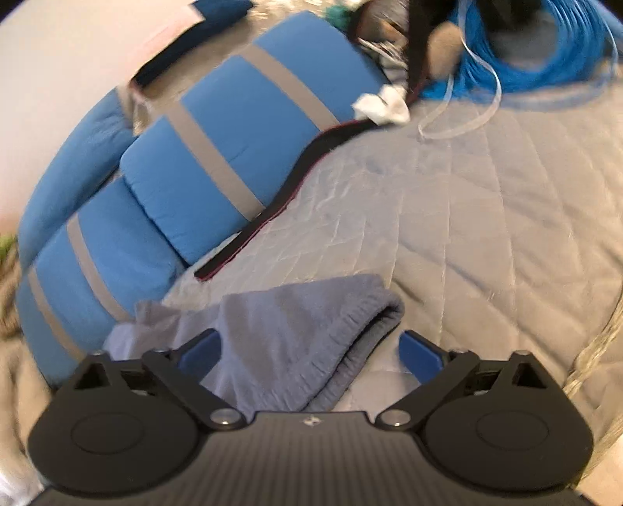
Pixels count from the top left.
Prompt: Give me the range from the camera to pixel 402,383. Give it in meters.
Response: Pixel 402,383 has a depth from the camera of 0.139 m.

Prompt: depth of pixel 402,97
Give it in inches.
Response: The z-distance from the camera to pixel 402,97 is 16.8 in.

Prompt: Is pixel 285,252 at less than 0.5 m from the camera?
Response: yep

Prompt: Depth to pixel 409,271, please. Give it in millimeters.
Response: The distance between the lens and pixel 409,271 is 192 mm.

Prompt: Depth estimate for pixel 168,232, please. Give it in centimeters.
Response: Pixel 168,232 appears at a camera distance of 56.0 cm.

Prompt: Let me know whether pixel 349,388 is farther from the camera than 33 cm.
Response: nope

